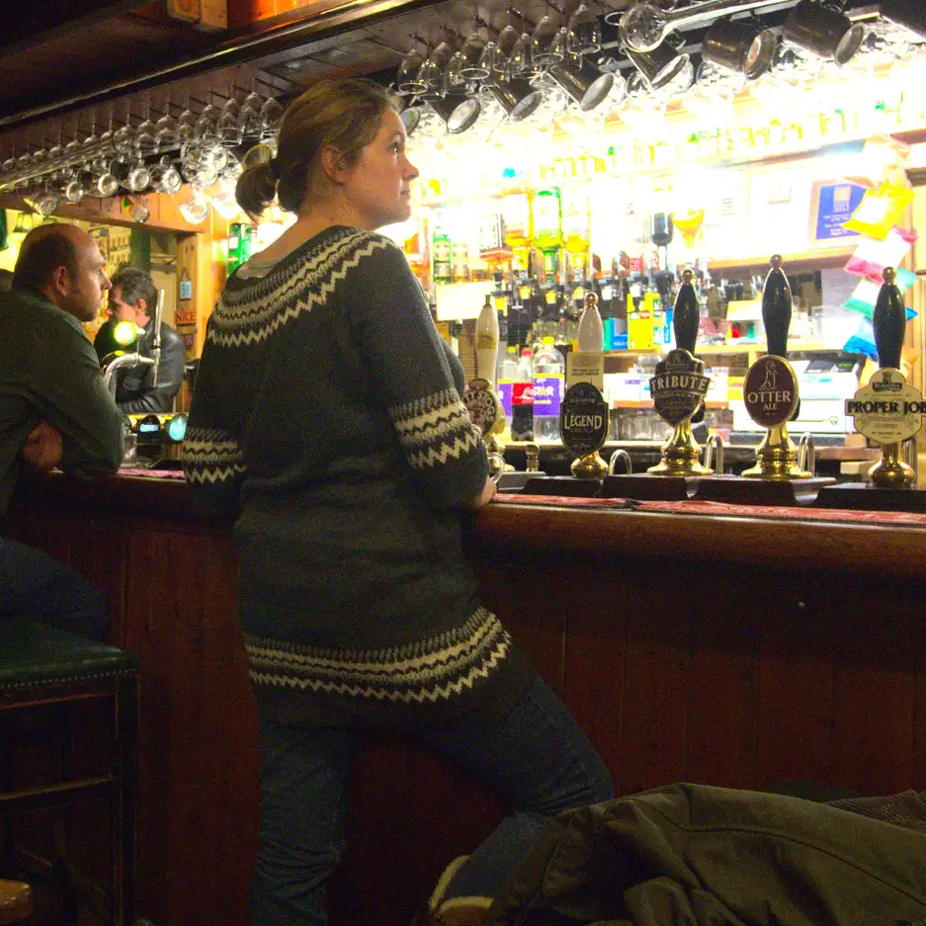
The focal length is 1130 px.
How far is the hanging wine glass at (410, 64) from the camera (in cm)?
293.0
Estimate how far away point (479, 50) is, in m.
2.709
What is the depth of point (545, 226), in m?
4.844
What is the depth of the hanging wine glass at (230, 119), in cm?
327.1
